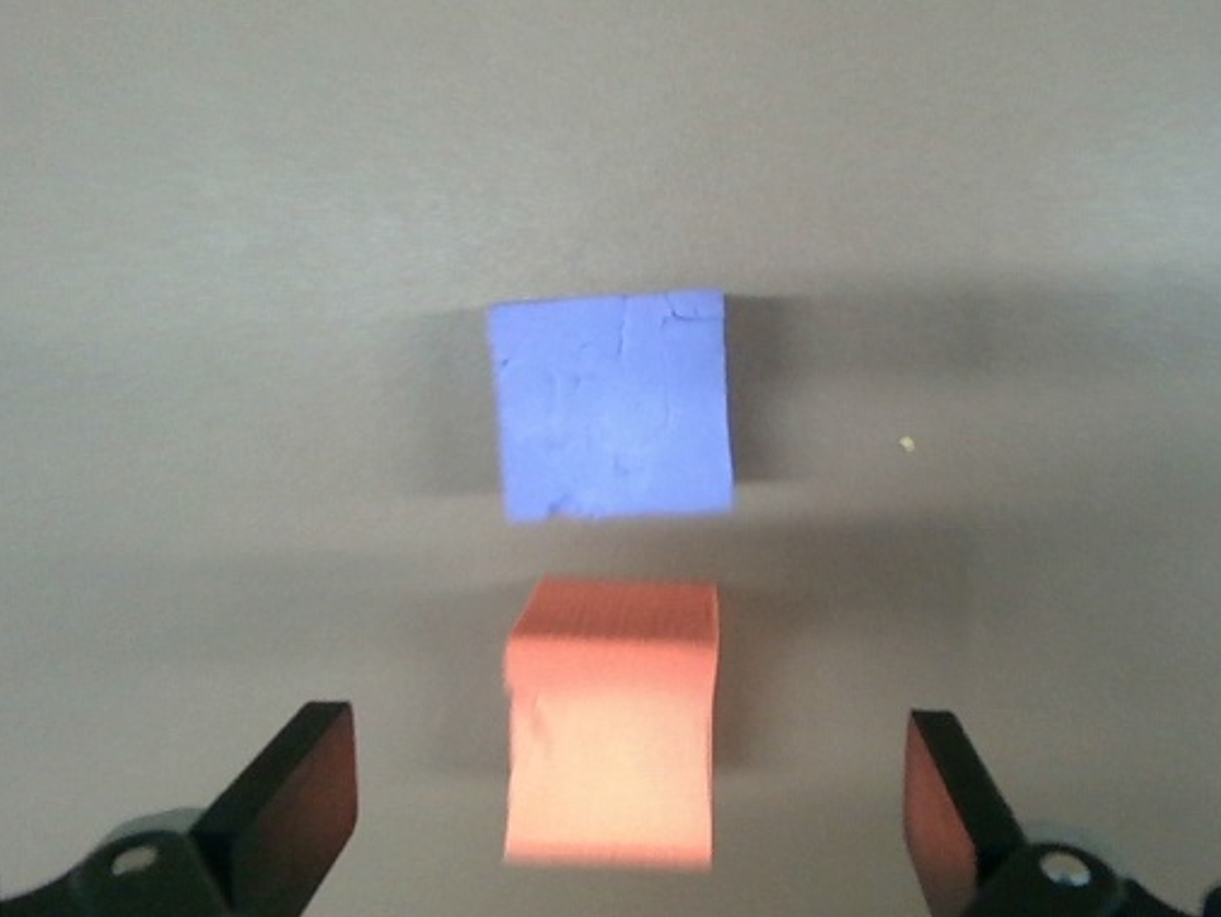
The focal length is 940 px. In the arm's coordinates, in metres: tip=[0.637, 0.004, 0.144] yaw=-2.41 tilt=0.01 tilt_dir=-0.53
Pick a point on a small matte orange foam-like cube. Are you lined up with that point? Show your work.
Small matte orange foam-like cube: pixel (611, 662)
Spot straight below the gripper: (661, 562)
Error right in the picture ≈ -0.011 m
Error up in the picture ≈ -0.013 m
Picture right, in the arm's axes = (cos(yaw), sin(yaw)) = (cos(-2.41), sin(-2.41)) = (-0.744, -0.668)
Picture up, in the arm's axes = (-sin(yaw), cos(yaw)) = (0.668, -0.744)
Move = error right · picture right + error up · picture up = -0.011 · (-0.744, -0.668) + (-0.013) · (0.668, -0.744) = (-0.001, 0.017) m
New position = tip + move = (0.637, 0.004) + (-0.001, 0.017) = (0.636, 0.021) m
Distance to move = √((-0.001)² + 0.017²) = 0.017 m
Lined up (within 0.02 m)? 0.017 < 0.02, so yes
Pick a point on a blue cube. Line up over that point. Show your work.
Blue cube: pixel (611, 384)
Spot straight below the gripper: (661, 562)
Error right in the picture ≈ -0.009 m
Error up in the picture ≈ 0.062 m
Picture right, in the arm's axes = (cos(yaw), sin(yaw)) = (cos(-2.41), sin(-2.41)) = (-0.744, -0.668)
Picture up, in the arm's axes = (-sin(yaw), cos(yaw)) = (0.668, -0.744)
Move = error right · picture right + error up · picture up = -0.009 · (-0.744, -0.668) + 0.062 · (0.668, -0.744) = (0.048, -0.040) m
New position = tip + move = (0.637, 0.004) + (0.048, -0.040) = (0.685, -0.036) m
Distance to move = √(0.048² + (-0.040)²) = 0.062 m
Lined up already (within 0.02 m)? 0.062 ≥ 0.02, so no
